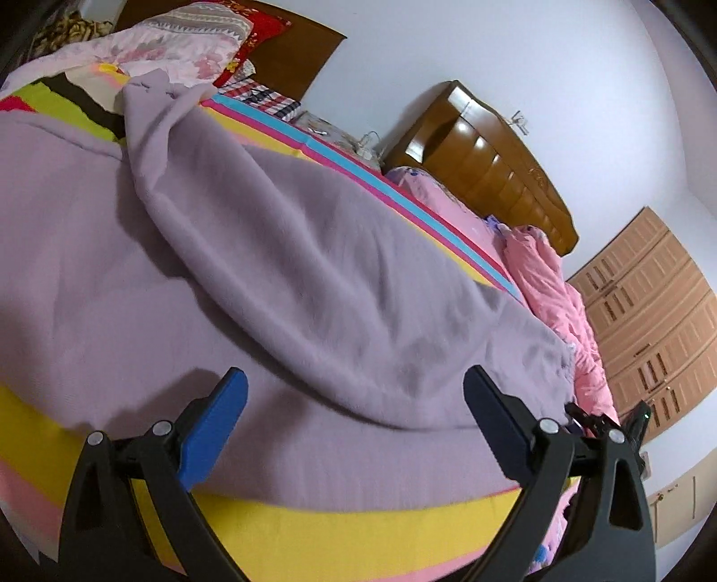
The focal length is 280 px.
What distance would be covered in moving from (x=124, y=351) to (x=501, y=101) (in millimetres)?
1915

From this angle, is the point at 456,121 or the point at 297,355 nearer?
the point at 297,355

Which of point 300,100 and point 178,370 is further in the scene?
point 300,100

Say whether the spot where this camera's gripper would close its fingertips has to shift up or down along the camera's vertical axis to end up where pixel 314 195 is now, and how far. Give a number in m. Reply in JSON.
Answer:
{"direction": "up", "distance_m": 0.110}

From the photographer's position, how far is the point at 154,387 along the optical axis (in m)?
0.104

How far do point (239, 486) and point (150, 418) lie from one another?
0.175 feet

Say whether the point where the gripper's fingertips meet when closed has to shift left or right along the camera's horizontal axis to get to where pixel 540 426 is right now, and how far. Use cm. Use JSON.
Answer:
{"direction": "right", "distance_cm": 5.9}

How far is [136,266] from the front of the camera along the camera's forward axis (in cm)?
12.9

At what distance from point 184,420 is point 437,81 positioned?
1714 millimetres

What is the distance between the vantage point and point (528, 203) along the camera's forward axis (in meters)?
1.599

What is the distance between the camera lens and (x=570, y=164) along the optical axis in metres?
1.474

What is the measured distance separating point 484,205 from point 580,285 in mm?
1726

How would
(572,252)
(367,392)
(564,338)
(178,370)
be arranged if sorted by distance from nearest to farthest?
(178,370) → (367,392) → (564,338) → (572,252)

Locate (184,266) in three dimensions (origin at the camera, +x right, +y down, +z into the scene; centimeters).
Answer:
(-10.9, -1.9, 15.2)

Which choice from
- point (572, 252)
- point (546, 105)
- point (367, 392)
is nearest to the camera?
point (367, 392)

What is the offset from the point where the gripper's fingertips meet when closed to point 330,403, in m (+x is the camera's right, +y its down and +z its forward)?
(-0.016, 0.031, 0.031)

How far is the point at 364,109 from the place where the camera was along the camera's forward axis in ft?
4.220

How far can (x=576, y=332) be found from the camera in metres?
0.998

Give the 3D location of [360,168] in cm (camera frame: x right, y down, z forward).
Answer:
(0.9, -23.6, 47.6)

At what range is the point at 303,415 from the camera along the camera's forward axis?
14.6cm

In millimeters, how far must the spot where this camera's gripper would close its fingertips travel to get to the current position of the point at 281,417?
52

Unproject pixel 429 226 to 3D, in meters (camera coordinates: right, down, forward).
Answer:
(0.140, -0.132, 0.504)

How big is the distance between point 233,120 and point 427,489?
475 millimetres

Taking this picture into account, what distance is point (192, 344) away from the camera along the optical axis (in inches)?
5.13

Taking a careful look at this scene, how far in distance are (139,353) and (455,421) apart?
0.231 meters

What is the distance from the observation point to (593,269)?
2102 millimetres

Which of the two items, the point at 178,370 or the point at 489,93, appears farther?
the point at 489,93
